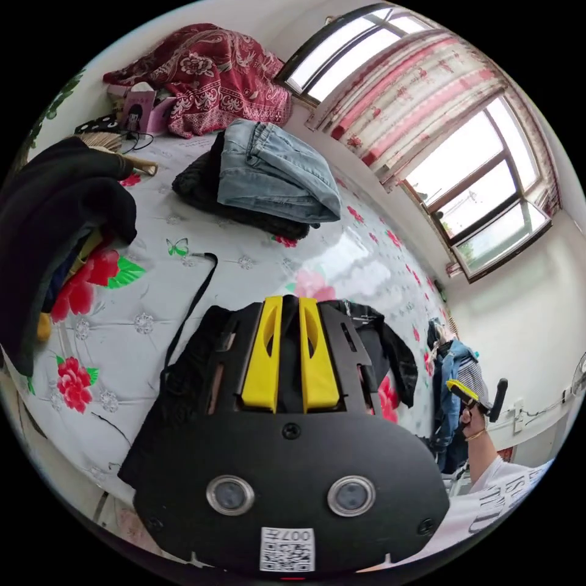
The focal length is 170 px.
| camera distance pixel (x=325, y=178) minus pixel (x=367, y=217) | -82 centimeters. |
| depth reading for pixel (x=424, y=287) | 146 centimeters. |
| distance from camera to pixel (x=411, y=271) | 134 centimeters. |
